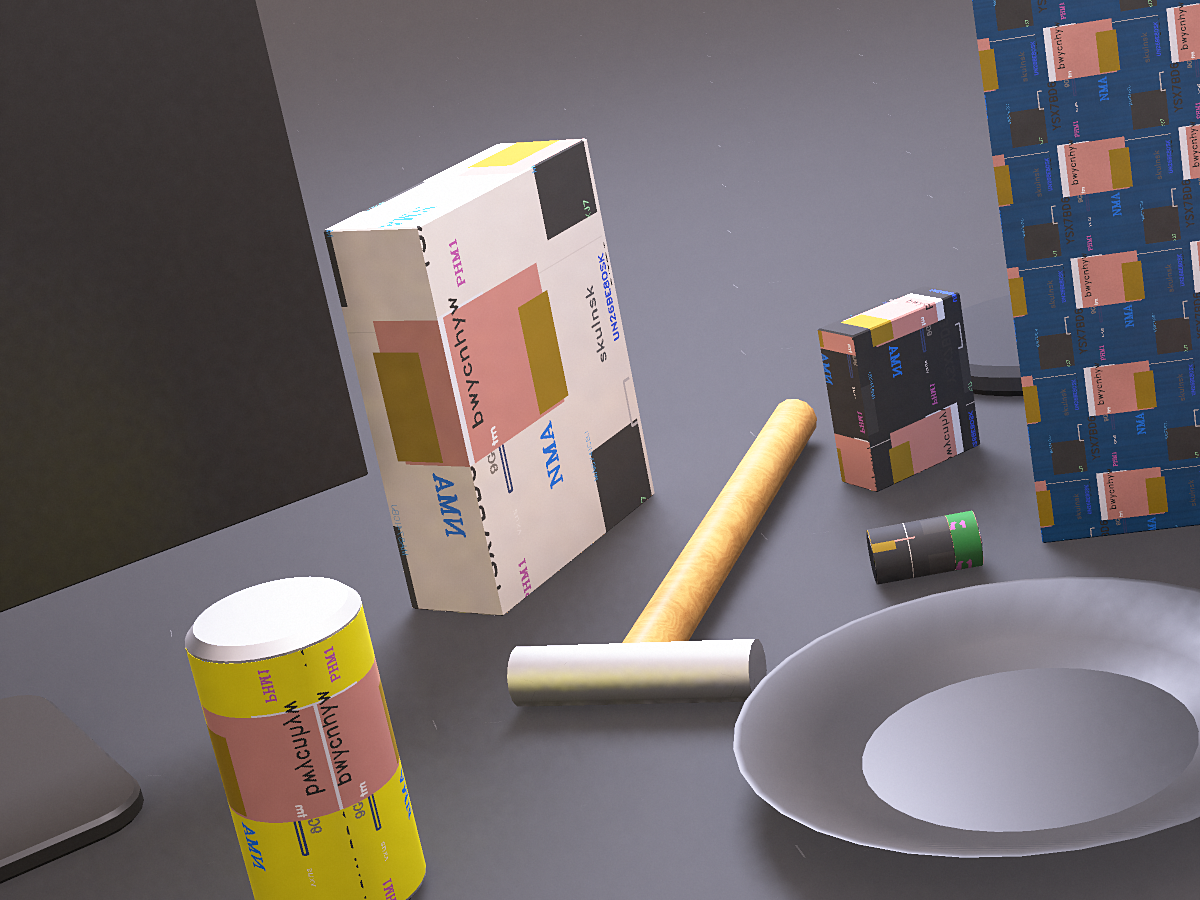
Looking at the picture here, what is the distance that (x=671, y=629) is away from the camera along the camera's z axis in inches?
38.37

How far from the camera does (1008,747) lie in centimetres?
85.4

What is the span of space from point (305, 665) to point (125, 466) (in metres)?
0.241

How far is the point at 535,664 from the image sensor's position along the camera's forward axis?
96.0cm

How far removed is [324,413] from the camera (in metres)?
1.036

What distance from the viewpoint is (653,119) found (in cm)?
214.5

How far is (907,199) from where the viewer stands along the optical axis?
5.506ft

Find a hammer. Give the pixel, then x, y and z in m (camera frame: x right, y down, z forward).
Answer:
(678, 604), at (0.035, 0.069, 0.992)

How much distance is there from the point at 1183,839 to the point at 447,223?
1.463ft

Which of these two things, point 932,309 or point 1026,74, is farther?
point 932,309

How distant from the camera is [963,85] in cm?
202.5

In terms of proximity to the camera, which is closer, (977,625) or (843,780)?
(843,780)

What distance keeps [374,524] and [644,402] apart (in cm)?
20.2

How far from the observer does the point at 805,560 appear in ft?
3.513

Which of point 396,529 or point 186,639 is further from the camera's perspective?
point 396,529

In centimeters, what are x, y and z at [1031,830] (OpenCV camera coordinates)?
(15.5, 13.7, 79.4)

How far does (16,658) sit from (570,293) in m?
0.344

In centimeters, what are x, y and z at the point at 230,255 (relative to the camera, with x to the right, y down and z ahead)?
(-16.7, -8.8, 99.6)

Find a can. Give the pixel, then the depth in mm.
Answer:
(306,743), 793 mm
